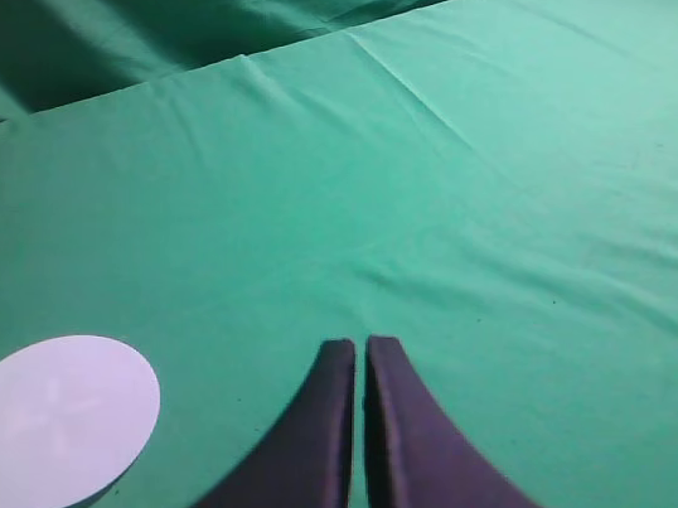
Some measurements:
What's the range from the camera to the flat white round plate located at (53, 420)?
about 38.2 centimeters
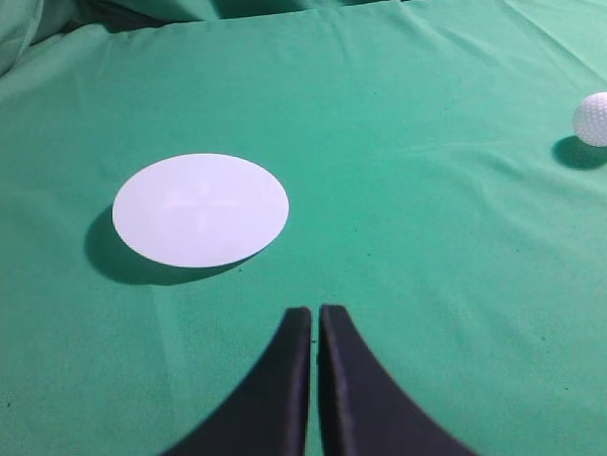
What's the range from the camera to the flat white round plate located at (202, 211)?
about 34.6 centimeters
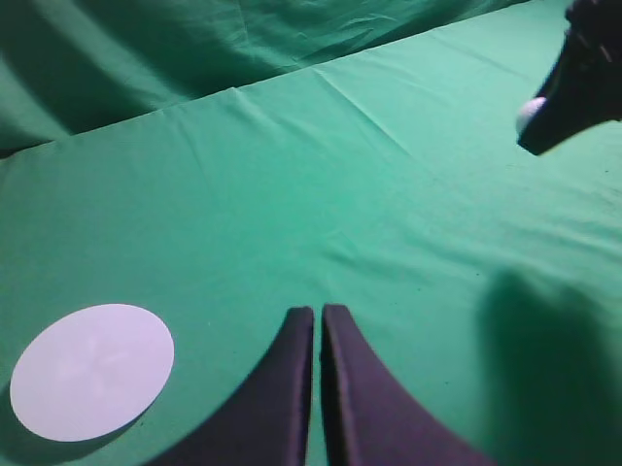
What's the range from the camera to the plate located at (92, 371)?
about 37.5 centimeters
